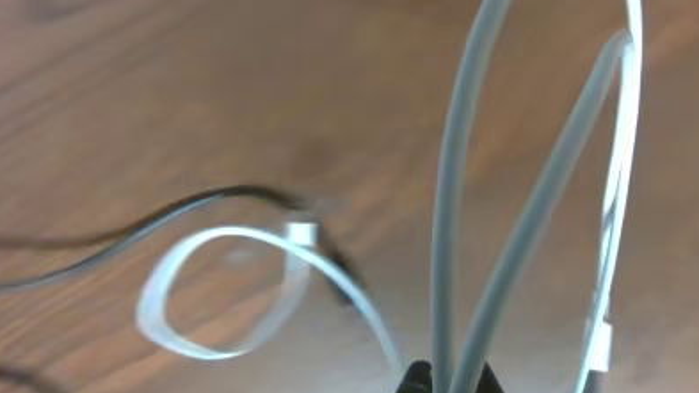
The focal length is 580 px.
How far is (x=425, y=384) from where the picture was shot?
84 mm

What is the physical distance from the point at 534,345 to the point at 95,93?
34.4cm

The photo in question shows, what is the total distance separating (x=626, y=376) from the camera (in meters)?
0.37

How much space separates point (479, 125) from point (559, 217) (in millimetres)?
84

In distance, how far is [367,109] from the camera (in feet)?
1.30

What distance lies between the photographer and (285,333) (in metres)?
0.40

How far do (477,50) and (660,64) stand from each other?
0.417 feet

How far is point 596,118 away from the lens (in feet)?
1.24

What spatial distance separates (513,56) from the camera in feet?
1.26

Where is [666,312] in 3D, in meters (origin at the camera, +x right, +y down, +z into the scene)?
(0.217, 0.079, 0.368)

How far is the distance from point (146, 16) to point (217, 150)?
0.10 metres

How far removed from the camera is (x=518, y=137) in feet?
1.25

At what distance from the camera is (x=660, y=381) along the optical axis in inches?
14.49

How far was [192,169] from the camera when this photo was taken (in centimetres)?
40.9

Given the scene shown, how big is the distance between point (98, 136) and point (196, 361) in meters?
0.17

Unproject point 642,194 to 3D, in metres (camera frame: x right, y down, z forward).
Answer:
(0.201, -0.001, 0.372)

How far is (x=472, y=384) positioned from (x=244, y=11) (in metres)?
0.37

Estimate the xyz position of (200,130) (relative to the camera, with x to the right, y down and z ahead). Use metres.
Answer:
(-0.099, -0.044, 0.409)
